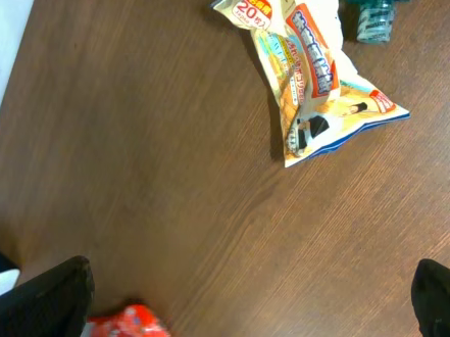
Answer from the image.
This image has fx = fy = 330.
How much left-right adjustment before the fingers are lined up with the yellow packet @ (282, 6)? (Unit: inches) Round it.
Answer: 1 in right
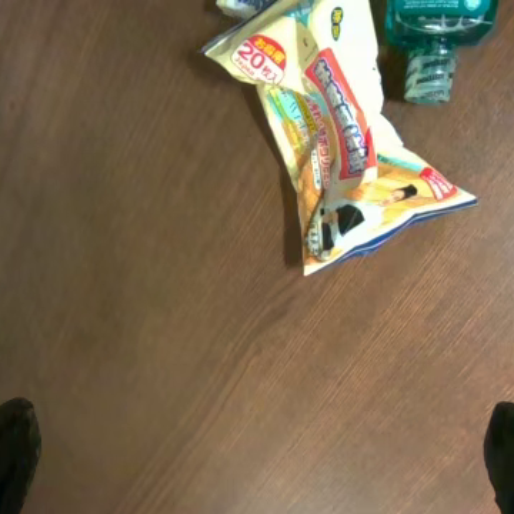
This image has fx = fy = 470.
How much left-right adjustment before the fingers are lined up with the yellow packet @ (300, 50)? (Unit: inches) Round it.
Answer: 1 in right
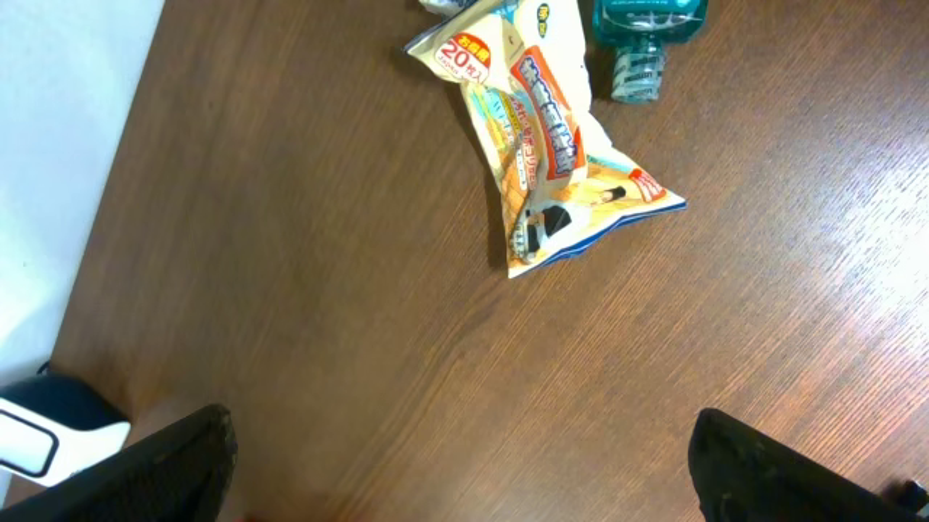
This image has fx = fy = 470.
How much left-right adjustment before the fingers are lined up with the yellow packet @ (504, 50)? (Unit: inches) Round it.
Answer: 1 in right
